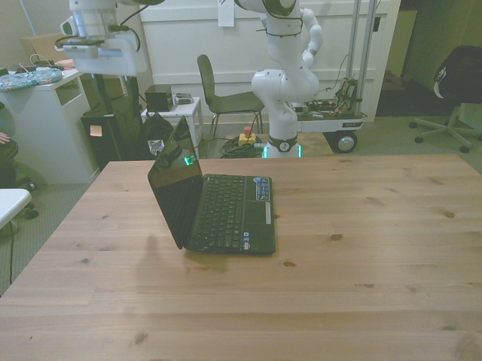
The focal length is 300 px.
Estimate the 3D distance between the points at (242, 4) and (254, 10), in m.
0.048
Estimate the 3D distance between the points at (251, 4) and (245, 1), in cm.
2.1
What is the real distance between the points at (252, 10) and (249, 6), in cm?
1.5
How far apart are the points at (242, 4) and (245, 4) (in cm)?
1.6
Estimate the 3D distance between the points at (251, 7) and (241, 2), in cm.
4.2
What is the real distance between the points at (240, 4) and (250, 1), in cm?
5.7
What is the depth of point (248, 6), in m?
0.861
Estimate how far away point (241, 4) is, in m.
0.879
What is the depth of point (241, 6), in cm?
89.2
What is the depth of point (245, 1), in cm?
85.3
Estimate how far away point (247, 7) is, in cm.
86.8
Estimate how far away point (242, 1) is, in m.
0.860
